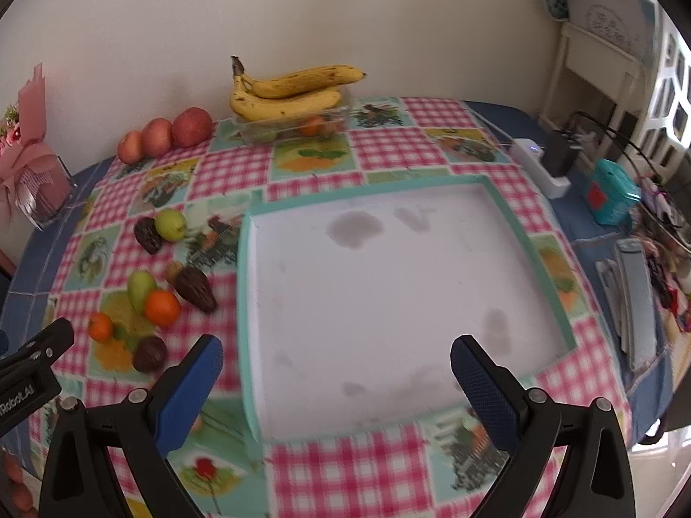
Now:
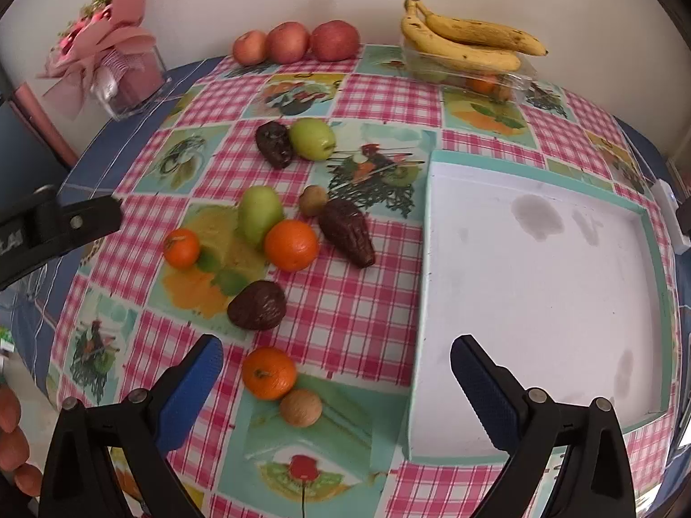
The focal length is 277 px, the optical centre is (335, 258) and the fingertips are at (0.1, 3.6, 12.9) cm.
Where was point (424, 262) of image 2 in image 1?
[240, 300]
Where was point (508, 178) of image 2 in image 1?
[320, 207]
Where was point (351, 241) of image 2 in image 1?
[196, 296]
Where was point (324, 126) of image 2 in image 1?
[176, 212]
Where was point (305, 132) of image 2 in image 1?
[162, 221]
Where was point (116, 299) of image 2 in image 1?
[67, 376]
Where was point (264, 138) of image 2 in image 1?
[140, 233]
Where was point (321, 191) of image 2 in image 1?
[176, 264]
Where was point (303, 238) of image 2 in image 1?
[166, 301]
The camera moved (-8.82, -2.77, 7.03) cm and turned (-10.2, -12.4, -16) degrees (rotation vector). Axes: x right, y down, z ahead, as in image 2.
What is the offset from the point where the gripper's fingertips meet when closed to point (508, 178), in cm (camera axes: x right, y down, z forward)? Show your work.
Match in image 1: (320, 207)
Lens distortion: too large to triangulate
Estimated depth ~ 20.6 cm
Right of the camera ~ 15.6 cm
Down from the camera ~ -7.2 cm
Offset = (right, down, depth) - fingertips = (15.6, -7.2, 20.6) - (0.1, 3.6, 12.9) = (15.5, -10.8, 7.7) cm
Between the fingers? no
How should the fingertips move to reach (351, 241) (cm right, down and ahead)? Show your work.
Match in image 1: (196, 296)
Lens distortion: too large to triangulate
Estimated depth ~ 18.9 cm
Right of the camera = (x - centre x) * depth / focal length = (351 - 335) * 18.9 / 277 = 1.1 cm
Down from the camera = (y - centre y) * depth / focal length = (241 - 258) * 18.9 / 277 = -1.2 cm
Offset = (right, down, depth) - fingertips = (1.1, -1.2, 18.9) - (0.1, 3.6, 12.9) = (1.0, -4.8, 6.0) cm
Between the fingers? no
